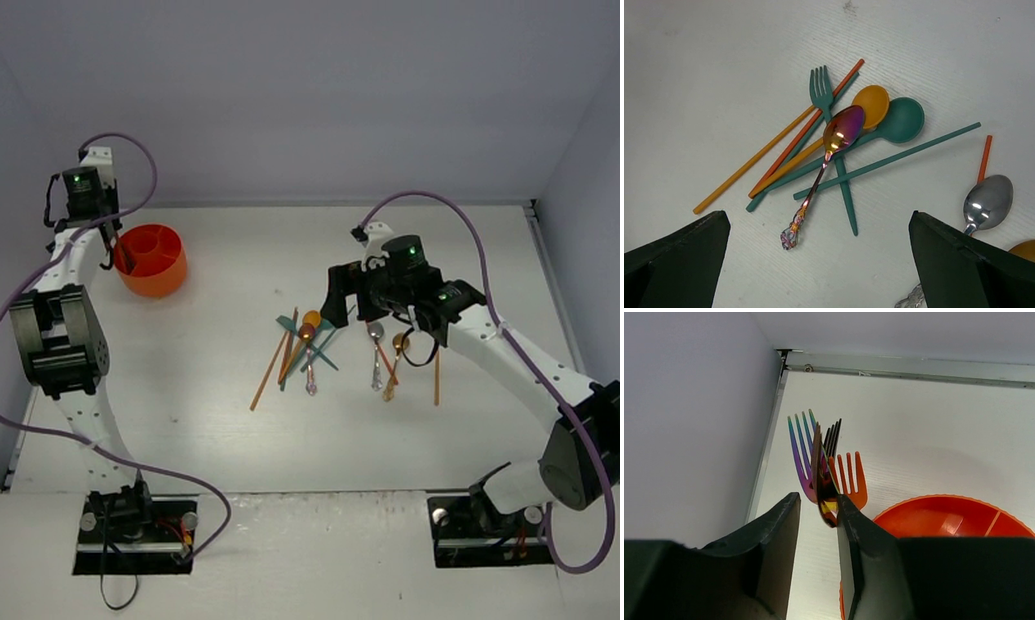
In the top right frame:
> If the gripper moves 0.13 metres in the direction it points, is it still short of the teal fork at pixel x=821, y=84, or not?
yes
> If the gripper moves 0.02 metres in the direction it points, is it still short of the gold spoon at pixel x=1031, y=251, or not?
yes
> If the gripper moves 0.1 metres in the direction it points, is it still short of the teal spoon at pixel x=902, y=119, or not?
yes
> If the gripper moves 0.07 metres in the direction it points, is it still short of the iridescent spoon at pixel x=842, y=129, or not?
yes
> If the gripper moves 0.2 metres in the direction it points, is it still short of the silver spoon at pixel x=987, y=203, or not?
no
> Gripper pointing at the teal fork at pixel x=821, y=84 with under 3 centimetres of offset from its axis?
no
